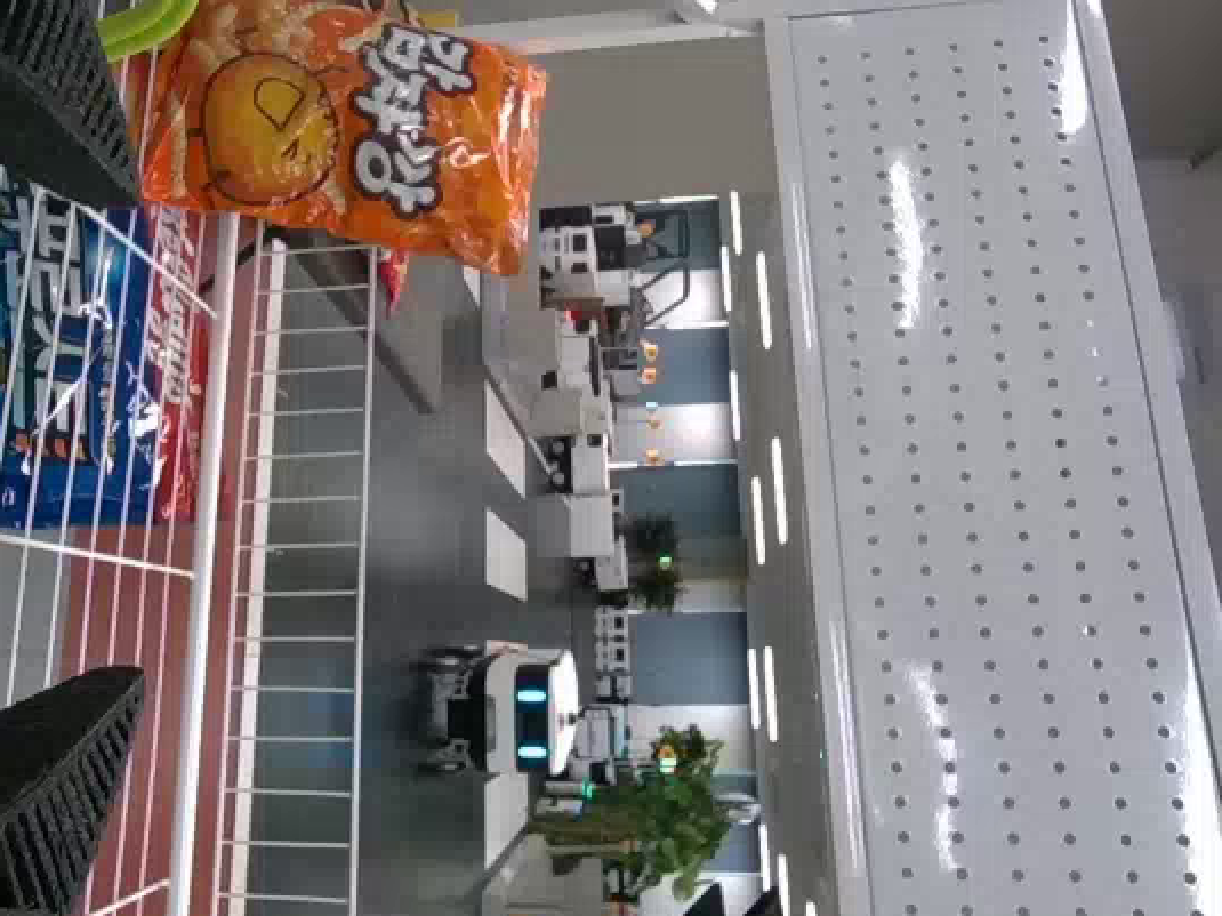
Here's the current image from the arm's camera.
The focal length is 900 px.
In camera coordinates, the red-orange bag has a depth of 50 centimetres.
Judging from the image, the red-orange bag is about 22 centimetres long.
The real width of the red-orange bag is roughly 13 centimetres.
